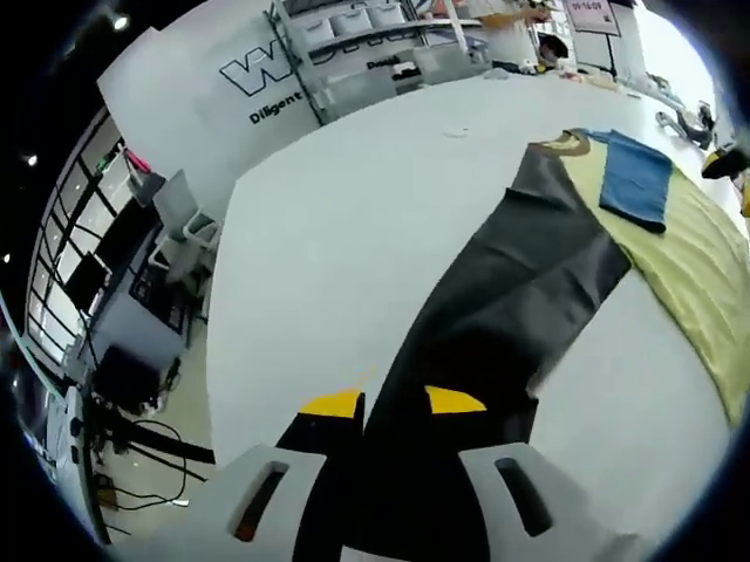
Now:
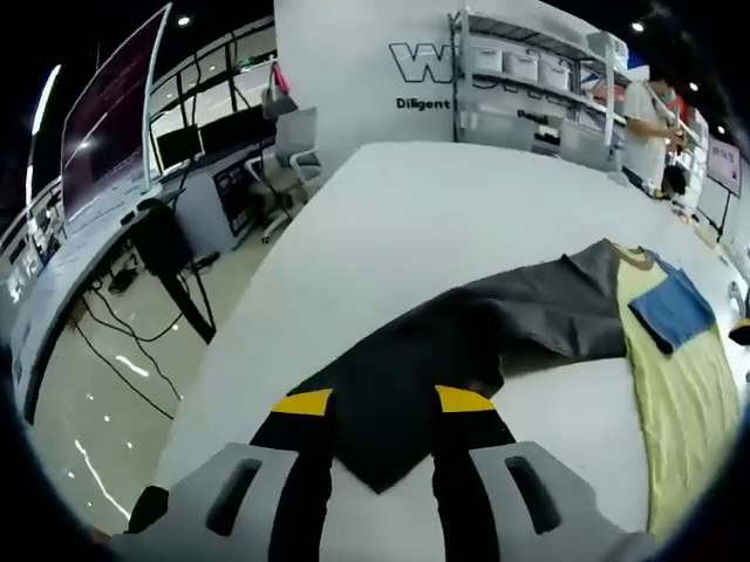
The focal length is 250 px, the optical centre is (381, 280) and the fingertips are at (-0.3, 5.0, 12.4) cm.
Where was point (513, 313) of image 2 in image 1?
[509, 321]
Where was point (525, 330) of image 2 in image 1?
[534, 334]
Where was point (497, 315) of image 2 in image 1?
[496, 336]
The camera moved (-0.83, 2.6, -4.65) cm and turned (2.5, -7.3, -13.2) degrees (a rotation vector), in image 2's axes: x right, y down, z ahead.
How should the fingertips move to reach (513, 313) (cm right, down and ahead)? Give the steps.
In image 1: (509, 321)
Lens distortion: too large to triangulate
Depth by eye ≈ 17.9 cm
Right of the camera ≈ 10.7 cm
Down from the camera ≈ 2.6 cm
Offset = (right, down, depth) − fingertips = (10.7, 2.6, 17.9) − (-0.3, 5.0, 12.4) = (11.0, -2.4, 5.5) cm
Between the fingers? no
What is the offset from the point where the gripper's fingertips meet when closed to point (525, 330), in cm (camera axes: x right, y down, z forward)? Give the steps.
In image 1: (534, 334)
Lens distortion: too large to triangulate
Depth by eye ≈ 16.6 cm
Right of the camera ≈ 11.1 cm
Down from the camera ≈ 3.9 cm
Offset = (right, down, depth) − fingertips = (11.1, 3.9, 16.6) − (-0.3, 5.0, 12.4) = (11.4, -1.1, 4.2) cm
Between the fingers? no
